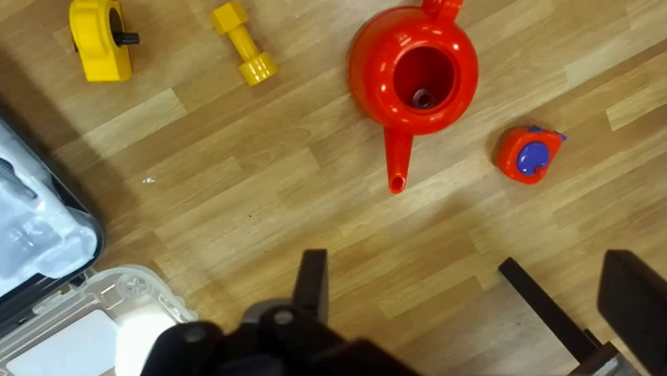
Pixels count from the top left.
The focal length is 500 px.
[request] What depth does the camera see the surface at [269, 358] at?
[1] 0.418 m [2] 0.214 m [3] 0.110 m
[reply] [3] 0.110 m
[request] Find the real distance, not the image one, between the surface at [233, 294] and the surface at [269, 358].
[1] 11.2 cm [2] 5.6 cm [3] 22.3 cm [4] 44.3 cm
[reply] [4] 44.3 cm
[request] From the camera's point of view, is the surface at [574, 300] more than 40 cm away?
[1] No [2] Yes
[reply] [2] Yes
